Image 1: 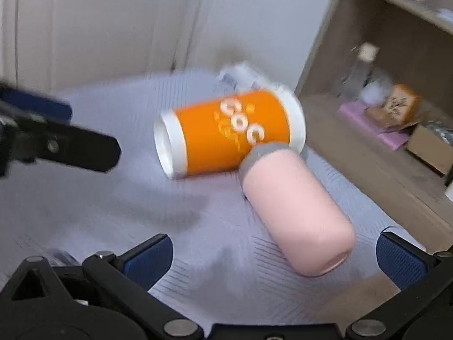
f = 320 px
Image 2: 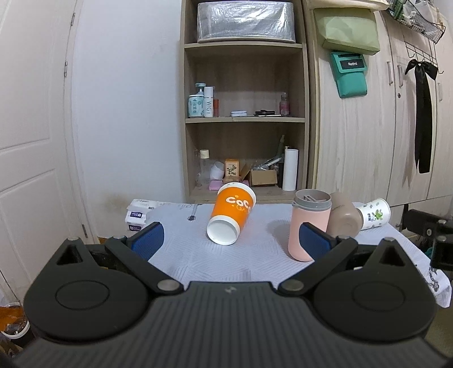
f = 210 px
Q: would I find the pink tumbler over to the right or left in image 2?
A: right
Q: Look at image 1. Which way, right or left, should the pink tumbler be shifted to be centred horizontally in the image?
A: left
